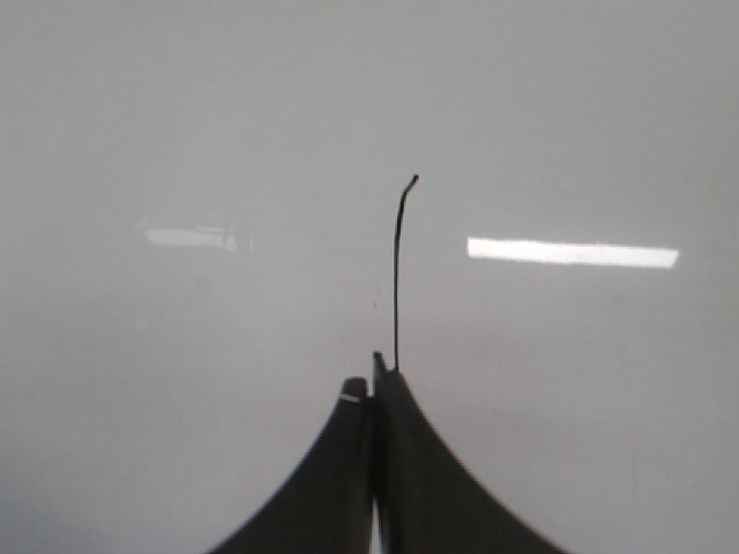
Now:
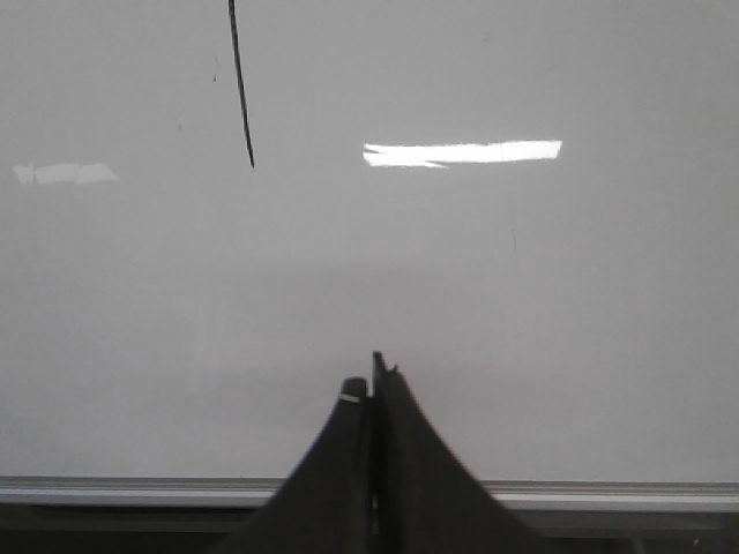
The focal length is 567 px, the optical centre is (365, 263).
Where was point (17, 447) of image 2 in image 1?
out of view
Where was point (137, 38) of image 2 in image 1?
[321, 270]
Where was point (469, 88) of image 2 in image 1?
[606, 346]
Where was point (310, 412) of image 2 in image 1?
out of view
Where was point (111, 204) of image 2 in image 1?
[281, 401]
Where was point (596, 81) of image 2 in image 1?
[732, 356]
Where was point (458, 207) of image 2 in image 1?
[590, 451]
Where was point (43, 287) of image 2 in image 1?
[216, 463]
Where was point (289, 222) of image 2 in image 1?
hidden
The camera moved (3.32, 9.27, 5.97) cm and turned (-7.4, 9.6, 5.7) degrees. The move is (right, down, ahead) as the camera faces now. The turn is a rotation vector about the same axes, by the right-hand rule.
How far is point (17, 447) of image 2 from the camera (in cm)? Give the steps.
In image 1: out of view, so can't triangulate
Depth ≈ 37.9 cm
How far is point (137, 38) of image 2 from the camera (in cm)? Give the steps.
In image 1: (321, 270)
Lens distortion: small
With the camera's turn undone = (321, 270) rotated by (7.4, -9.6, -5.7) degrees = (220, 205)
Parallax in y = 205 − 38 = 167 px
Pixels from centre = 205 − 263 = -58 px
Depth = (focal length × move down − pixels from centre × move ahead) / parallax = (567 × 9.27 − (-58) × 5.97) / 167 = (5256.09 − (-346.26)) / 167 = 5602.35 / 167 = 33.5 cm
